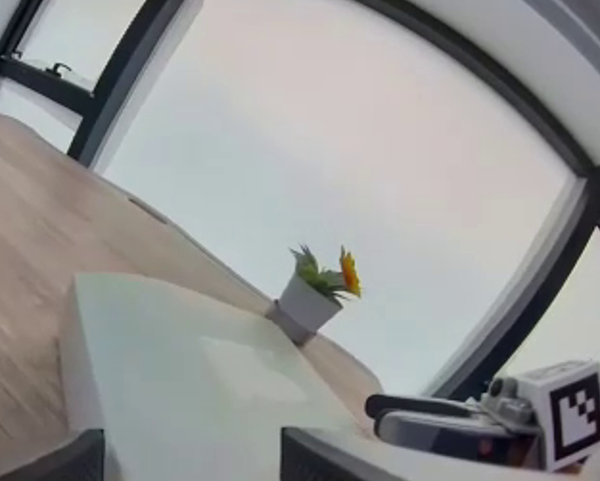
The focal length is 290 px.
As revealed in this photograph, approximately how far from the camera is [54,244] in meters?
0.256

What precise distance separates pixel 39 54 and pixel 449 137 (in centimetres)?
189.6

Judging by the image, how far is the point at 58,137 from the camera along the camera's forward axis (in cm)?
100.0

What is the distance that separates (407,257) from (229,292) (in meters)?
0.705

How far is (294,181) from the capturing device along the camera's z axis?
1.019 m

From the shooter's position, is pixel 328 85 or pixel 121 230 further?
pixel 328 85

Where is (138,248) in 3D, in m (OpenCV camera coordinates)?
(-0.252, 0.007, 0.413)

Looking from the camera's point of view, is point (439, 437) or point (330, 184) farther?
point (330, 184)

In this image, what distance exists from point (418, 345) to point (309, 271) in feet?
2.419

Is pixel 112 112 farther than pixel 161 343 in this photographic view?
Yes

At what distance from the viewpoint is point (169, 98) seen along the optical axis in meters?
1.026

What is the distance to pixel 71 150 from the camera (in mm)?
918

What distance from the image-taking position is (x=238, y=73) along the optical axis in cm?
101.5

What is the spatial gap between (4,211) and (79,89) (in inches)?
43.89

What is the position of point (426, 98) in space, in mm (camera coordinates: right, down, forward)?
(451, -485, 1006)

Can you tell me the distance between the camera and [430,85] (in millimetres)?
1005

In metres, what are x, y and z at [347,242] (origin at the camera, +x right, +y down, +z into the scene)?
(0.161, 0.005, 1.020)

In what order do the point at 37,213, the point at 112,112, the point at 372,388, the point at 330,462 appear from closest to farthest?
the point at 330,462 → the point at 37,213 → the point at 372,388 → the point at 112,112

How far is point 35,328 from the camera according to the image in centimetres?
14.7

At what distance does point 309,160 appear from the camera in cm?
101.5

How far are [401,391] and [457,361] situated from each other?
230mm

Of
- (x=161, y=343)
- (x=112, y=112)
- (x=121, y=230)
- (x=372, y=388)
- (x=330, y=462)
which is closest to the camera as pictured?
(x=330, y=462)

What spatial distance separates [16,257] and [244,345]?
24.0 centimetres
